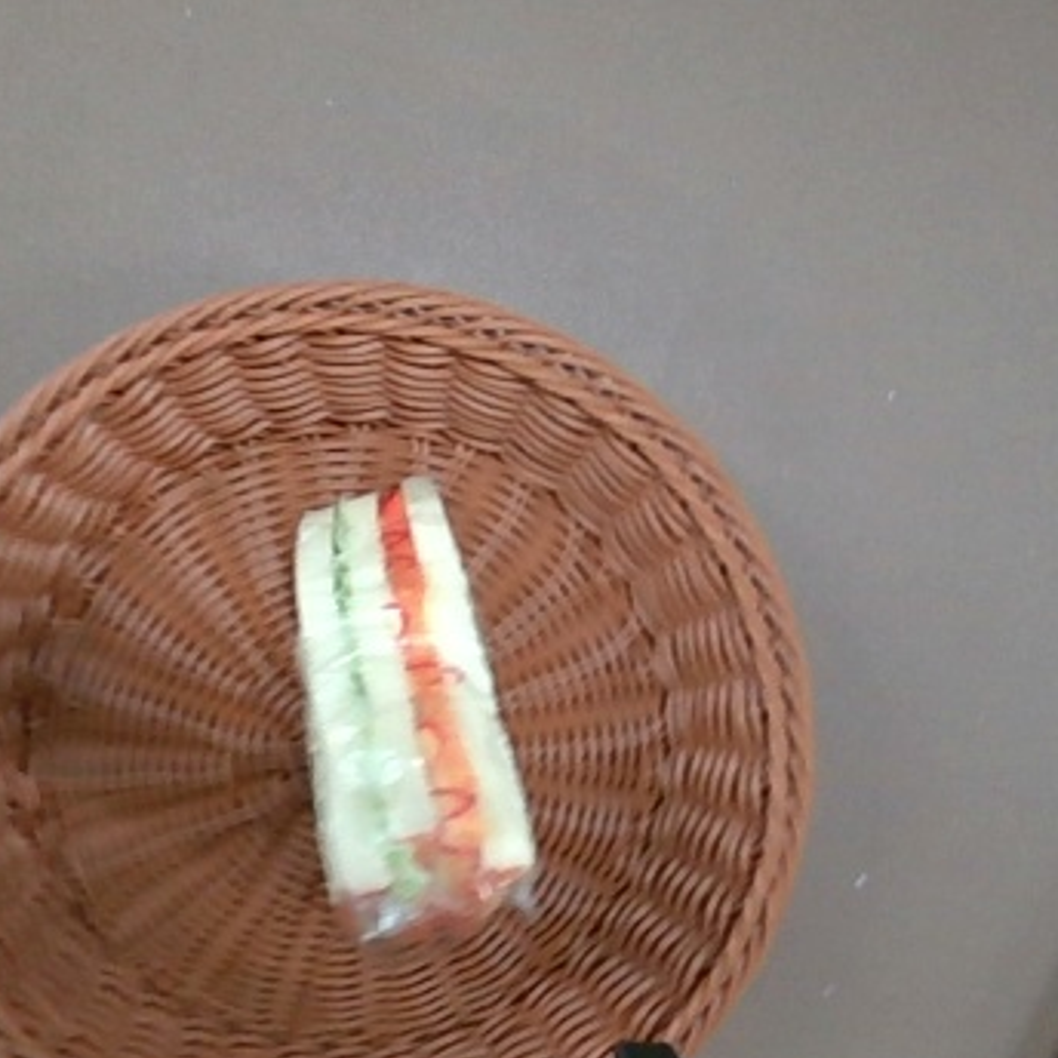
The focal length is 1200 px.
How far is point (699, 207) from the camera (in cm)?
39.6
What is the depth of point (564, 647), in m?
0.402
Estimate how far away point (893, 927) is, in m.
0.433
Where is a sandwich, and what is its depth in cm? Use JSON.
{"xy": [413, 711], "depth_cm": 31.8}
